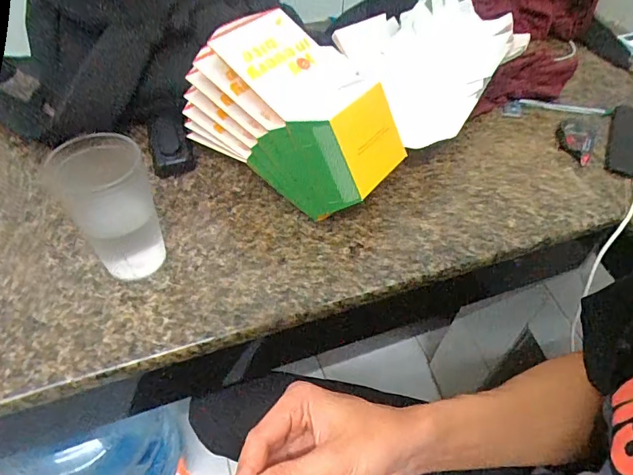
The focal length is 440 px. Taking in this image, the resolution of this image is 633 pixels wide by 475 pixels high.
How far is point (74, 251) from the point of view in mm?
470

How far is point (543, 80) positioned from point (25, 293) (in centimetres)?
73.5

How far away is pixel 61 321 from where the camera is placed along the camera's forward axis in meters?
0.409

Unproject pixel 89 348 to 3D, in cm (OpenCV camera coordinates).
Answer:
(-20.3, 9.9, 39.1)

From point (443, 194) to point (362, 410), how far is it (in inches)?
12.22

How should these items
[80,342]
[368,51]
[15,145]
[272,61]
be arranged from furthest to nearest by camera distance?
[368,51], [15,145], [272,61], [80,342]

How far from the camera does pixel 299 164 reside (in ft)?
1.489

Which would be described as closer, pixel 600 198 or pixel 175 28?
pixel 600 198

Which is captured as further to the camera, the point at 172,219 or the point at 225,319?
the point at 172,219

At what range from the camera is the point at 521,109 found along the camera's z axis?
648mm

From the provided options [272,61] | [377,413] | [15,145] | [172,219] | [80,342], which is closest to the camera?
[377,413]

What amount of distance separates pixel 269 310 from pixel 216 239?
0.364 feet

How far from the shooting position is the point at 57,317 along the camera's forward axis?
0.411m

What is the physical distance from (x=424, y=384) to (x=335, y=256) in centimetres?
90.8

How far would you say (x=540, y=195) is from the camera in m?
0.533

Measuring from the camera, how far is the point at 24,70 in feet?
1.991

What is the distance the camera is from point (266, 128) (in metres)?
0.451

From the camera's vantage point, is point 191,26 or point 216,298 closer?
point 216,298

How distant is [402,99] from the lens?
104.6cm

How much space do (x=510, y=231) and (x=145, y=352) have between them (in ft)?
1.320

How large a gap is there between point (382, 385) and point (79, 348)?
0.992 m

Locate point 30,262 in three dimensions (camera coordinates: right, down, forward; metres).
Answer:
(-0.297, 0.026, 0.453)

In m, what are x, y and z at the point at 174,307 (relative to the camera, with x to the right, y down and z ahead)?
(-0.138, 0.068, 0.423)
